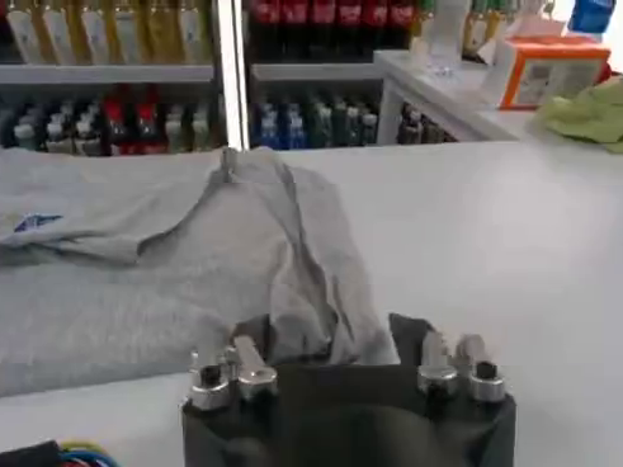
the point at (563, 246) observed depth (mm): 309
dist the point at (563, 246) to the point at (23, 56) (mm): 1168
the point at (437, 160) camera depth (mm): 435
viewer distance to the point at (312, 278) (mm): 261
